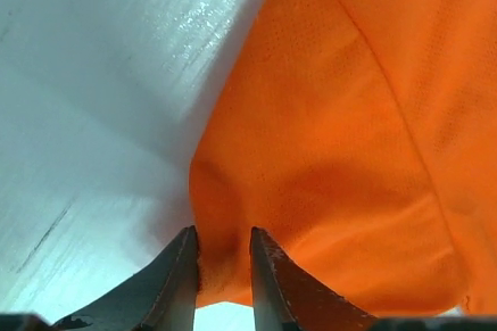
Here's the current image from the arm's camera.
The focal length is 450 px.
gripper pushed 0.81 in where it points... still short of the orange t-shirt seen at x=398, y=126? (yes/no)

yes

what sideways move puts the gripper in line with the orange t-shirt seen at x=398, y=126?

My estimate is 66 mm to the right.

